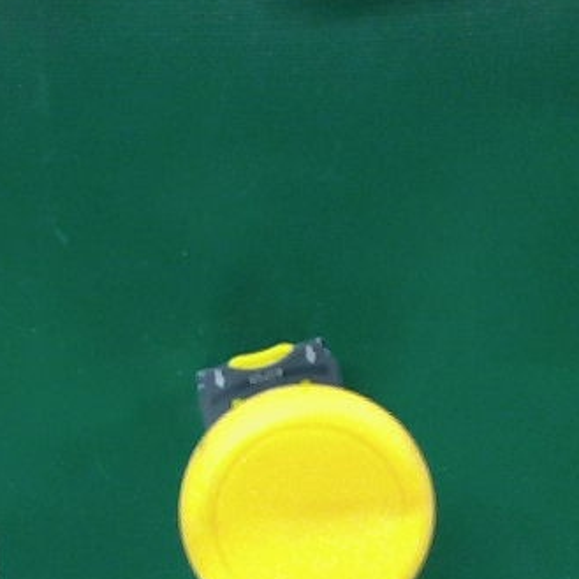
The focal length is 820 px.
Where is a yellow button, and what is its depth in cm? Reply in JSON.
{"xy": [307, 497], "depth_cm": 15.0}
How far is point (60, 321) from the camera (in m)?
0.189
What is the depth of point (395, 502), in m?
0.150
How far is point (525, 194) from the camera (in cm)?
18.5
